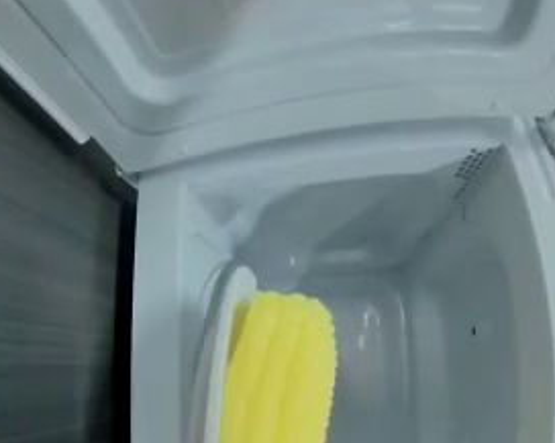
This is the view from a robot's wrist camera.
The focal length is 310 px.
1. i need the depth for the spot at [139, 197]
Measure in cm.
17.2 centimetres.
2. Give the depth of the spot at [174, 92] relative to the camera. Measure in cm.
13.8 centimetres.
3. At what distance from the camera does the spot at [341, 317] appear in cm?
37.8 centimetres.
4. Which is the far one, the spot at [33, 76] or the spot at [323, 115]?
The spot at [323, 115].
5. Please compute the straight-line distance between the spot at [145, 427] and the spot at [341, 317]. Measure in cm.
29.9 centimetres.
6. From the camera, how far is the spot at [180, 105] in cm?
14.3 centimetres.
